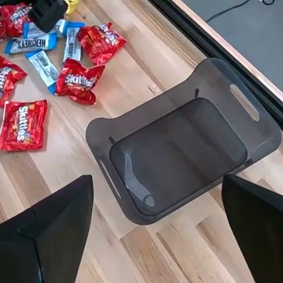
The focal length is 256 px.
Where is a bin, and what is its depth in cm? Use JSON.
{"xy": [183, 153], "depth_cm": 36.6}
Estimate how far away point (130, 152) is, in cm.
37.3
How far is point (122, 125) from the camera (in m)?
0.35
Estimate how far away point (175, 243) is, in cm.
32.8
